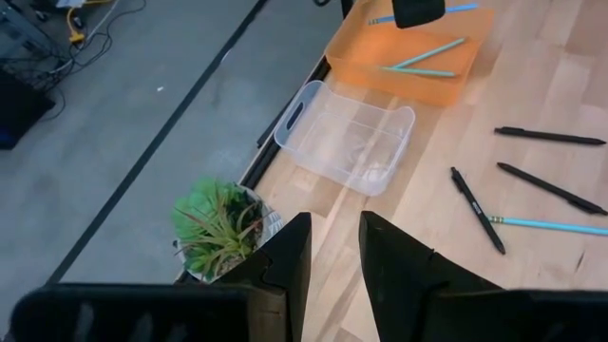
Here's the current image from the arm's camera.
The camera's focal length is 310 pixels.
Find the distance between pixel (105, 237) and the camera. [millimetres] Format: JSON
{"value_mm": 1617}

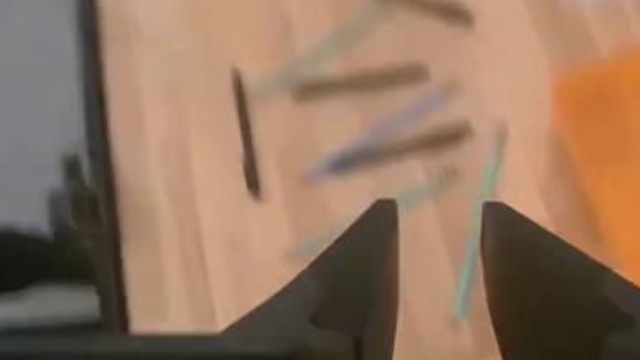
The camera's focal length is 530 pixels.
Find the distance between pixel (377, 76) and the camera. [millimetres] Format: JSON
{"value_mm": 510}

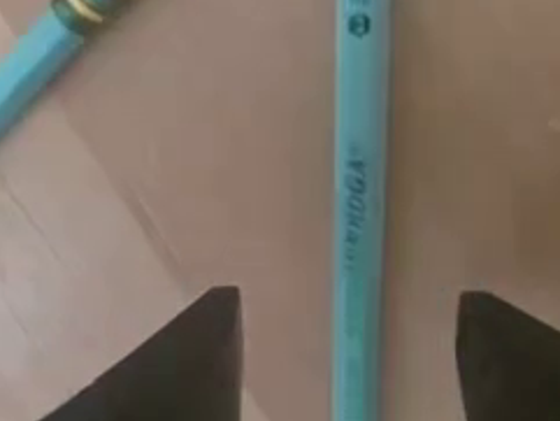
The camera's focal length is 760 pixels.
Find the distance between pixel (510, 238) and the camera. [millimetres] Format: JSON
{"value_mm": 110}

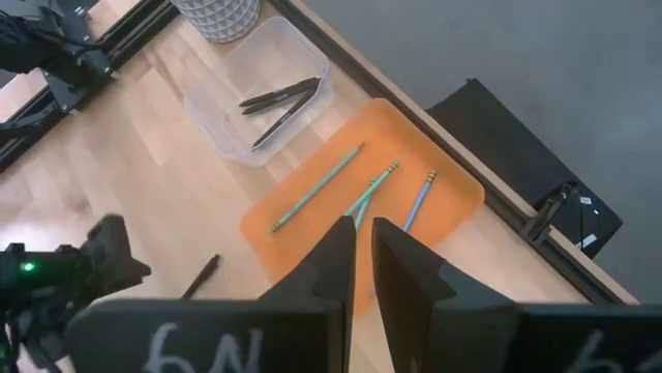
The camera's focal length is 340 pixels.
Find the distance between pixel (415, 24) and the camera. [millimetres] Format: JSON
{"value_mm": 1464}

